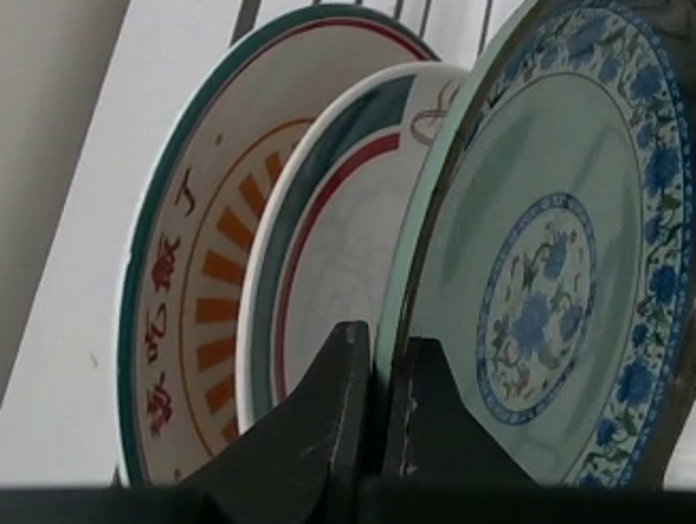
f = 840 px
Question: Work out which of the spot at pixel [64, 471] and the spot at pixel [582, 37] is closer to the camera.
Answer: The spot at pixel [582, 37].

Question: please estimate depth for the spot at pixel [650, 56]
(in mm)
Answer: 188 mm.

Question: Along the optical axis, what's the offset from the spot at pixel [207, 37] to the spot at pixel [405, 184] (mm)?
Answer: -195 mm.

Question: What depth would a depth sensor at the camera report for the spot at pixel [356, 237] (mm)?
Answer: 255 mm.

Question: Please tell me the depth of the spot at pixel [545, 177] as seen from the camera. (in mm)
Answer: 179 mm.

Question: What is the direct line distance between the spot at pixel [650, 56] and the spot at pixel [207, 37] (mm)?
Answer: 322 mm.

